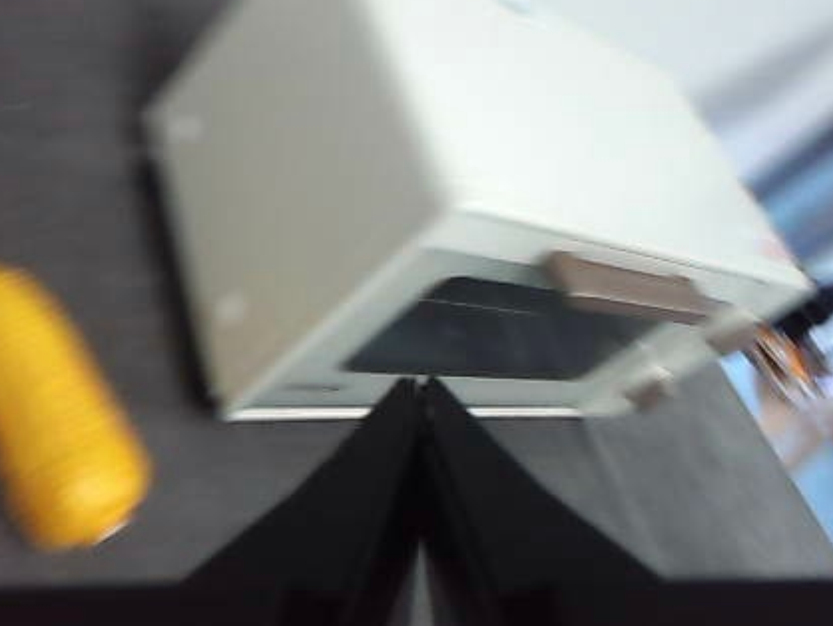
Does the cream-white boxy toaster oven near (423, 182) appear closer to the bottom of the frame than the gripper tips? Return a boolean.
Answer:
false
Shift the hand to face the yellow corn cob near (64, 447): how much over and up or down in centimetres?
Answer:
left 14.3; down 14.2
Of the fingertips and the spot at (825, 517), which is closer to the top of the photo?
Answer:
the fingertips
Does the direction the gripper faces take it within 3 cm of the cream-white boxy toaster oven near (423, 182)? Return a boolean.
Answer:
false
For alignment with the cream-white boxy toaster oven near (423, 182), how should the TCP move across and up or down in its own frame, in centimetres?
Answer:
right 0.1; down 4.3
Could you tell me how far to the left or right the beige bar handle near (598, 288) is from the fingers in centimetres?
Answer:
right 8.4
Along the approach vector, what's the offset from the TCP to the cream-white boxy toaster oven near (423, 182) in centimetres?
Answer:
24.9
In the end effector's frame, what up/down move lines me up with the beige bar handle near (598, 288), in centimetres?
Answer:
down 10.7
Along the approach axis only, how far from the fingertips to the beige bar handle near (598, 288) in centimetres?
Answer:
28.5
